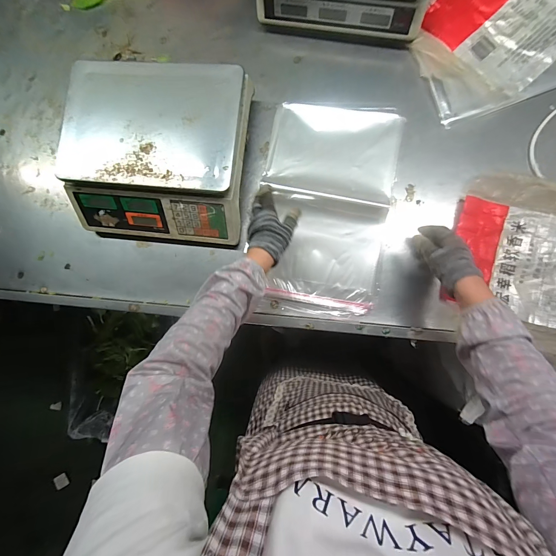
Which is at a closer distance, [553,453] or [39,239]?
[553,453]

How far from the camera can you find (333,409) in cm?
46.0

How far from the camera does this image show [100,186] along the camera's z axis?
0.530 m

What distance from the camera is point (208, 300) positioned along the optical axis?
1.312 feet

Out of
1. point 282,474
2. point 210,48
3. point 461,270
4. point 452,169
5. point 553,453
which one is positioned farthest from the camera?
point 210,48

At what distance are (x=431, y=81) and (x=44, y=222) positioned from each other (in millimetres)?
848

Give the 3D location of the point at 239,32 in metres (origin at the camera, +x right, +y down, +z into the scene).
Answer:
(-0.083, -0.534, 0.634)

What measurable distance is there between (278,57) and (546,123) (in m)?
0.537

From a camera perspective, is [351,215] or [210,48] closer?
[351,215]

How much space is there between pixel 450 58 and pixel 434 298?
448 millimetres

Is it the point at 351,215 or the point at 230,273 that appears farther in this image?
the point at 351,215

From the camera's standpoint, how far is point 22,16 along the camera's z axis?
0.691 m

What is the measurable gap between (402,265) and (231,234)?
33.7 cm

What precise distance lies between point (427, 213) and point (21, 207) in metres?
0.874

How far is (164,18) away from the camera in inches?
25.22

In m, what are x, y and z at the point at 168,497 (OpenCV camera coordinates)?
(-0.082, 0.164, 0.217)

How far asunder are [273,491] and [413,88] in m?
0.687

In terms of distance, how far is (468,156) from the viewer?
0.557 m

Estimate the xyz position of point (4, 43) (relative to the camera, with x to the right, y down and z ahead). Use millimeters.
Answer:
(-646, -555, 688)

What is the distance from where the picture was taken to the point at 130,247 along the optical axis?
611mm

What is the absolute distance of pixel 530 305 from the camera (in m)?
0.516

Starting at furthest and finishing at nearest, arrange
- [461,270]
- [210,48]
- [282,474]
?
1. [210,48]
2. [461,270]
3. [282,474]

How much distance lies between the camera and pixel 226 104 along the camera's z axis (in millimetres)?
505
